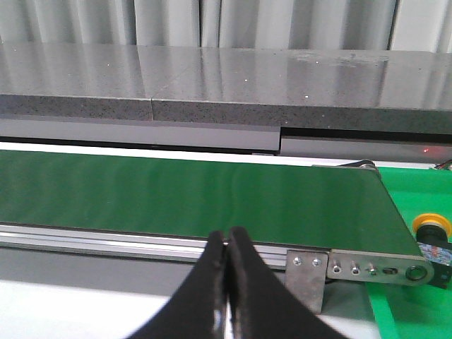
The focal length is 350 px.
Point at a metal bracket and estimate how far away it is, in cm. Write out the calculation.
Location: (307, 276)
Endpoints: (285, 278), (324, 283)
Span in the image = sqrt((324 - 285)^2 + (283 - 278)^2) = 39 px
Physical span: about 3.3 cm
Depth = focal length * physical span / span in the image = 350 * 3.3 / 39 = 29.6 cm
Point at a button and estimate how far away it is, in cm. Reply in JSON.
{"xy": [434, 239], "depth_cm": 35.5}
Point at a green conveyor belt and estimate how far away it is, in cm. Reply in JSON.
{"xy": [191, 194], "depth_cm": 36.3}
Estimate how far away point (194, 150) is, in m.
0.635
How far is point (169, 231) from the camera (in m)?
0.308
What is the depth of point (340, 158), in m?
0.605
